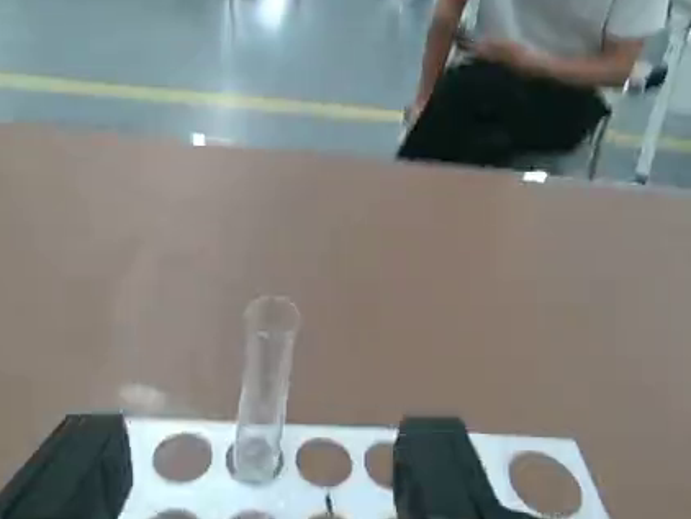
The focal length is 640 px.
[INFO] test tube pixel: (264, 383)
[INFO] rack (x, y): (523, 480)
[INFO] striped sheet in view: No
